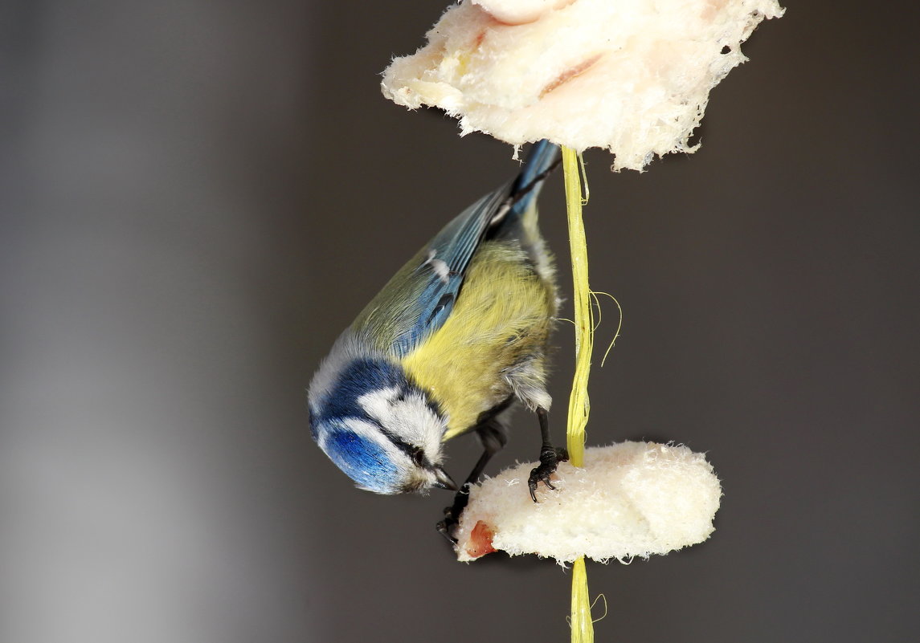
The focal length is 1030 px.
Is the blue tit bird near (x=446, y=347) farther from the camera than the surface at (x=906, y=164)?
No
For this image, determine the depth of the surface at (x=173, y=551). Report lengths in cm.
33.1
How far does the surface at (x=98, y=45) lie from the point of view of this shot? Report lengths in cm.
32.1
camera to the surface at (x=878, y=189) distance pls
Report lengths in cm.
32.7
Estimate how far the surface at (x=173, y=551) lies from the blue tit bird near (x=446, y=347) in the physical scene. Report lengths in cm.
14.3
